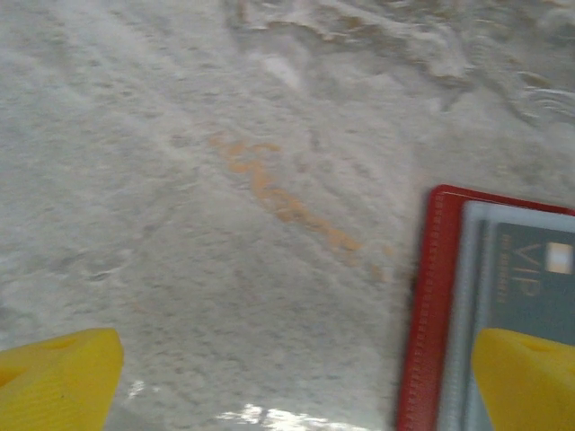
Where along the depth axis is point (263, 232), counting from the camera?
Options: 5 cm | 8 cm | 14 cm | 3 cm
14 cm
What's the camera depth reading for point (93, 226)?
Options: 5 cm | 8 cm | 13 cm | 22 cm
13 cm
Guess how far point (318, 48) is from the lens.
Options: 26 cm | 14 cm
14 cm
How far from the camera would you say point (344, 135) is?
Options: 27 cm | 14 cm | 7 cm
14 cm
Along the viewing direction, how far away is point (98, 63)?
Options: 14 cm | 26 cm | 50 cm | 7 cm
14 cm
